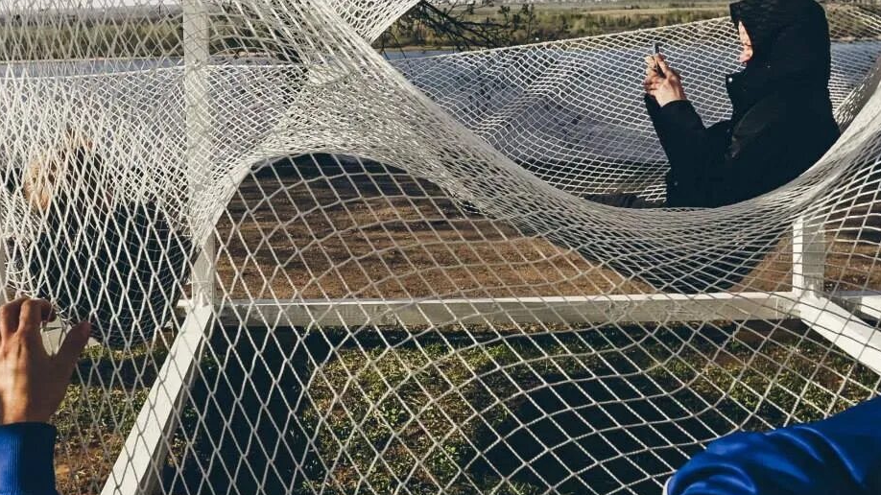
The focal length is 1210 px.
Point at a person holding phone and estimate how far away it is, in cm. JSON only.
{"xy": [757, 106], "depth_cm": 389.0}
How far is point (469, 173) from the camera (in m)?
2.932
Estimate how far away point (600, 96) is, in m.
4.992
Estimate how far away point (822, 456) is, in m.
2.188
